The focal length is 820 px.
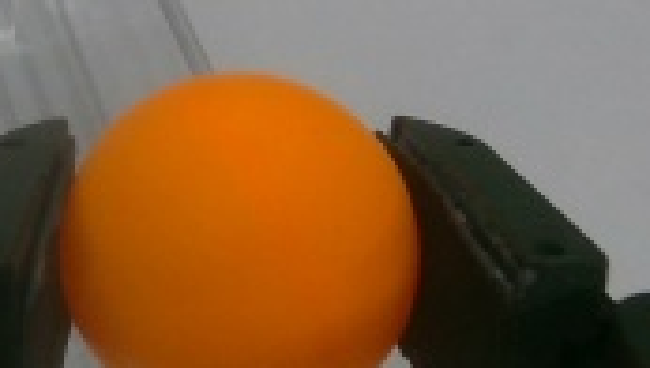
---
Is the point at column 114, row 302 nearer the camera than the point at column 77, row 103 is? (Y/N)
Y.
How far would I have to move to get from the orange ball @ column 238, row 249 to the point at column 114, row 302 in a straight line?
0.014 m.
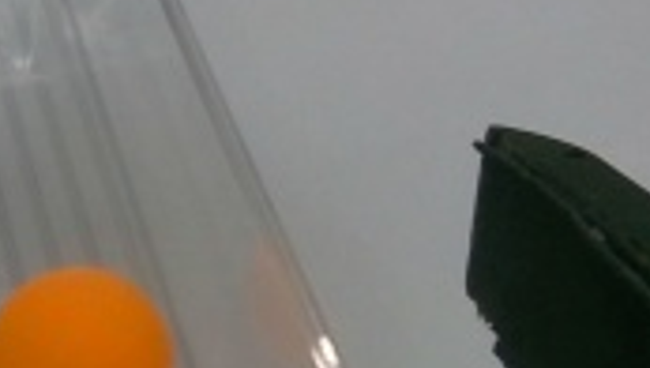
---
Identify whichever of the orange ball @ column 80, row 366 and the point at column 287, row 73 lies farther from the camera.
The point at column 287, row 73.
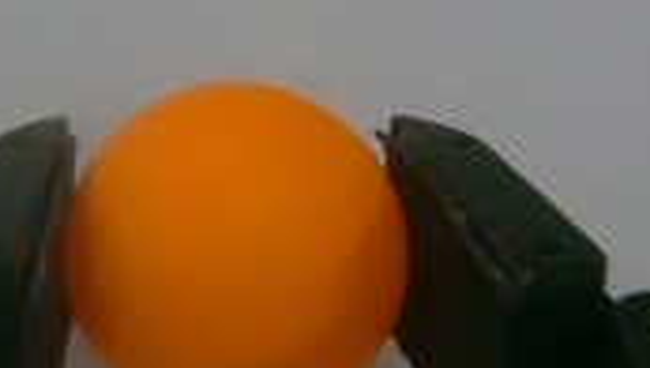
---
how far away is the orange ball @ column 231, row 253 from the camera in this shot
0.073 m.
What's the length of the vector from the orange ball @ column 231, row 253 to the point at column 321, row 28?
0.090 m.
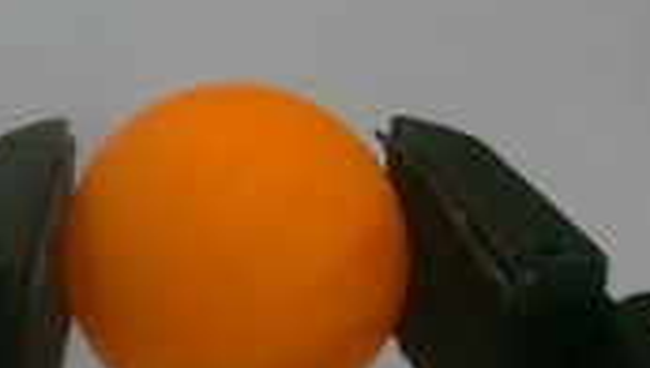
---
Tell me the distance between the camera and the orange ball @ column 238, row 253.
0.074 m.
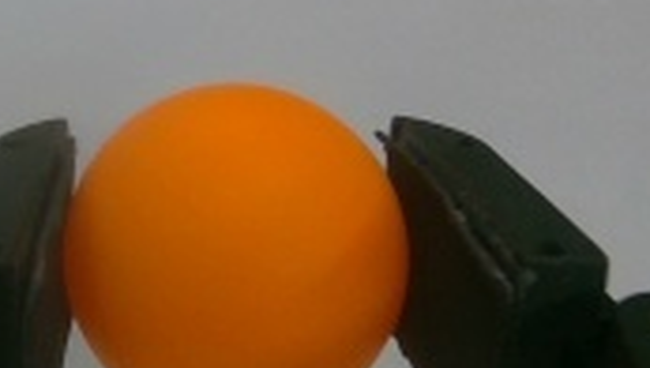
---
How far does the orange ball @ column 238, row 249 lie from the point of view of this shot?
0.074 m.
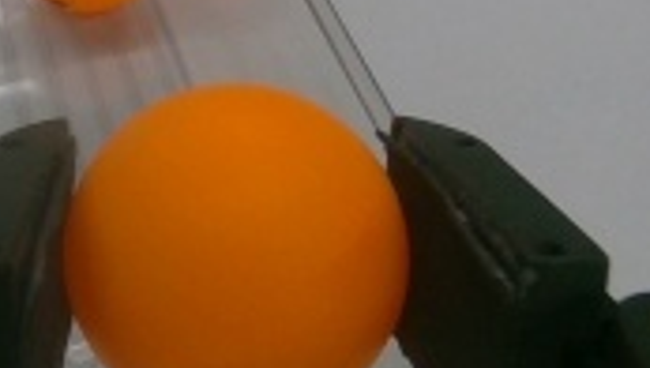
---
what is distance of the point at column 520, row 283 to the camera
0.074 m.
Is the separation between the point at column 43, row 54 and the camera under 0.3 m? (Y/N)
Y.
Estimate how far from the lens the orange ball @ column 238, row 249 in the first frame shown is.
0.069 m.
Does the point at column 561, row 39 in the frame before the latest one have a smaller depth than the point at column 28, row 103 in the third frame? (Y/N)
N.
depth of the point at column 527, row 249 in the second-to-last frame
0.075 m.
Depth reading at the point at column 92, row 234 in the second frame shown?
0.211 m.
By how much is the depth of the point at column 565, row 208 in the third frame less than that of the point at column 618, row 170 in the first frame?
0.120 m.
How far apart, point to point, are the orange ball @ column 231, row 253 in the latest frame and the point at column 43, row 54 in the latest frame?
0.160 m.
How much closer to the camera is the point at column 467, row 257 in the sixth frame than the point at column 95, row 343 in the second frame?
0.079 m.
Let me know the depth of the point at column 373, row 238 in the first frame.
0.075 m.
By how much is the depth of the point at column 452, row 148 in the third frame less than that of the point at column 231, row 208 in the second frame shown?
0.141 m.
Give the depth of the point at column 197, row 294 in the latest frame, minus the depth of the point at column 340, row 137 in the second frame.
-0.175 m.
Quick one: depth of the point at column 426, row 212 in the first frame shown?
0.080 m.
